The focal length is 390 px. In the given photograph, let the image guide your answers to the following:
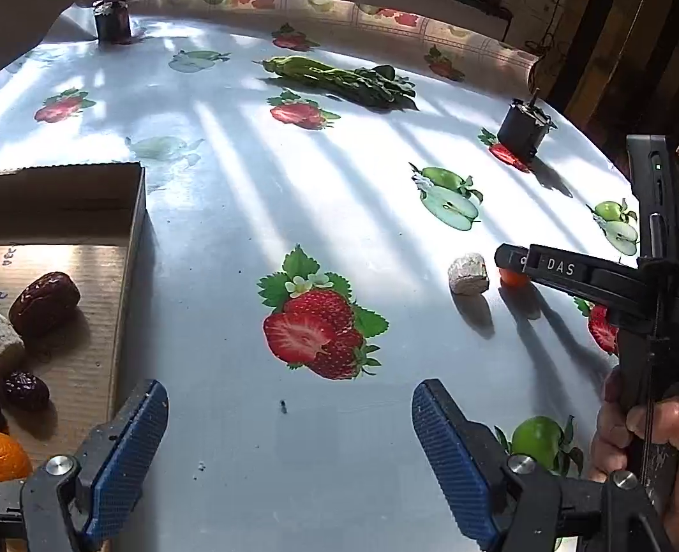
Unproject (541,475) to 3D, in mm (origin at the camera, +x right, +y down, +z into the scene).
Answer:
(46, 43, 70)

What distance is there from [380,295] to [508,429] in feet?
0.395

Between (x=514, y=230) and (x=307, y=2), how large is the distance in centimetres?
50.9

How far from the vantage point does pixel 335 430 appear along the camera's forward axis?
0.624 ft

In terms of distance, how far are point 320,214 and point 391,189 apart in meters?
0.079

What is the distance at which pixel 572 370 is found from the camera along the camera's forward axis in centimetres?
25.4

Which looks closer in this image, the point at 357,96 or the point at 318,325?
the point at 318,325

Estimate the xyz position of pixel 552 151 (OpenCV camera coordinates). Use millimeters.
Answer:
(328, -185, 511)

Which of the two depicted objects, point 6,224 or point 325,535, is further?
point 6,224

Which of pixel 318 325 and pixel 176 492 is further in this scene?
pixel 318 325

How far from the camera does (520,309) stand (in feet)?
0.918

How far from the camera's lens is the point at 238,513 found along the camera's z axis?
152 mm

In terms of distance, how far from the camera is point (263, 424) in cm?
18.3

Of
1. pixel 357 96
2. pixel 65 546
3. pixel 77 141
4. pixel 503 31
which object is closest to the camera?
pixel 65 546

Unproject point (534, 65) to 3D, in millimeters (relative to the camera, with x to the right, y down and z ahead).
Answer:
(407, -418, 640)

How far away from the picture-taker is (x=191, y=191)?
275 mm

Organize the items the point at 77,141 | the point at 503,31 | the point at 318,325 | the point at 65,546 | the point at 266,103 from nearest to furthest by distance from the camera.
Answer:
1. the point at 65,546
2. the point at 318,325
3. the point at 77,141
4. the point at 266,103
5. the point at 503,31

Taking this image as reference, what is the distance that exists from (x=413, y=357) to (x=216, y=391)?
0.379 feet

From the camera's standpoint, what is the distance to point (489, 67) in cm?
63.3

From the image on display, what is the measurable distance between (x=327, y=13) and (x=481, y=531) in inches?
27.59

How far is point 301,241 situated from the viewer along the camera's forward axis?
268mm

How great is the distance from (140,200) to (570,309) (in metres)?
0.337

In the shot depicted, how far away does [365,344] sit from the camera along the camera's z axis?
0.228 metres
